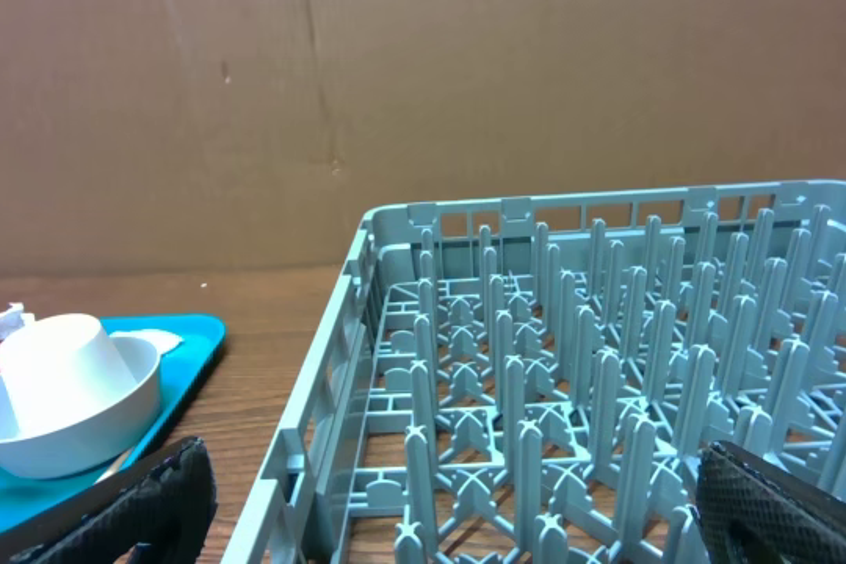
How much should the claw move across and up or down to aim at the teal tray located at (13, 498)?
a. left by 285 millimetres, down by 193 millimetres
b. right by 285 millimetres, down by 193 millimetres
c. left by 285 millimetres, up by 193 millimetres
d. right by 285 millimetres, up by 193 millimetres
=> a
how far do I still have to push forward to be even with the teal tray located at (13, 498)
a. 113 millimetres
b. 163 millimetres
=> b
